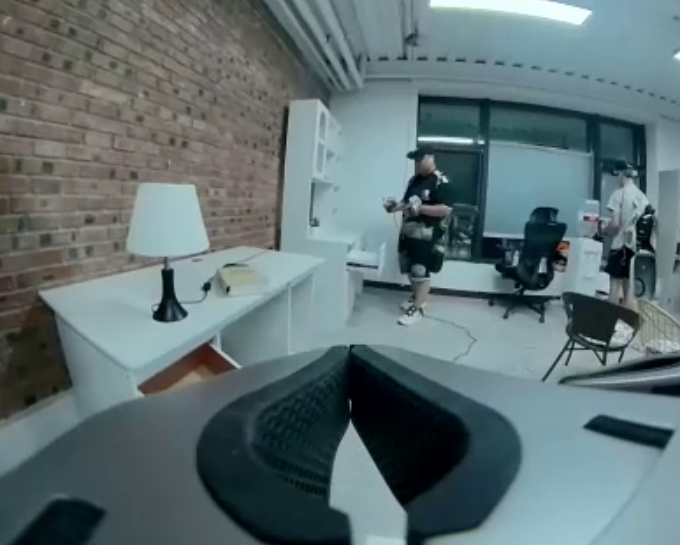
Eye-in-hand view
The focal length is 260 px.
farther object (the point at (361,196) | the point at (540,243)):
the point at (361,196)
farther target (the point at (334,111), the point at (424,208)):
the point at (334,111)
depth reading for the point at (338,118):
10 feet
